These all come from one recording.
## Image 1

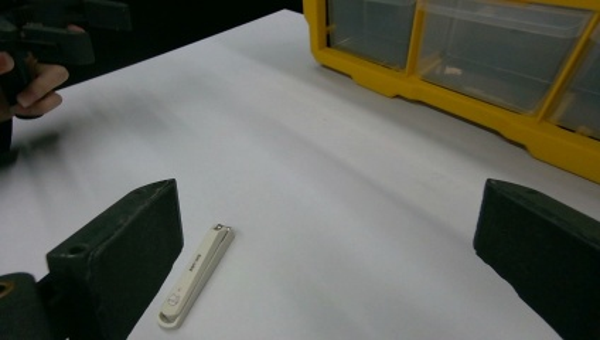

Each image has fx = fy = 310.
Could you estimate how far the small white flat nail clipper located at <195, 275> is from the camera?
Around 19.0 centimetres

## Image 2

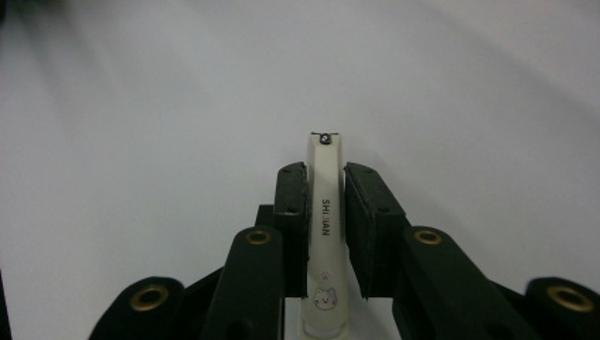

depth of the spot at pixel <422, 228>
Around 7.3 centimetres

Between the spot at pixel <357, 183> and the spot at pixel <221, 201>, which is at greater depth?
The spot at pixel <221, 201>

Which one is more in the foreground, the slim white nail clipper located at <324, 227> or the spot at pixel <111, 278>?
The slim white nail clipper located at <324, 227>

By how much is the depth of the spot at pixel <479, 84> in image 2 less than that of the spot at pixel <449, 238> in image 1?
5.1 centimetres

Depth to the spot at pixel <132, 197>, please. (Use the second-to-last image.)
Around 7.9 centimetres

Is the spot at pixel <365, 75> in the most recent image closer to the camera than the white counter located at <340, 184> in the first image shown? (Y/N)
Y

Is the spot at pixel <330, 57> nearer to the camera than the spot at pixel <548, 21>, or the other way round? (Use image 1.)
The spot at pixel <548, 21>

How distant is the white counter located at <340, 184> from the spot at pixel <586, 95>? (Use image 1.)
Around 18.2 centimetres

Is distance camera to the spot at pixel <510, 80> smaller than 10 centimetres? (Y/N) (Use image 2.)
N

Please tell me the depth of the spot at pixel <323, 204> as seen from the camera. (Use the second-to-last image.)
Around 23.4 centimetres

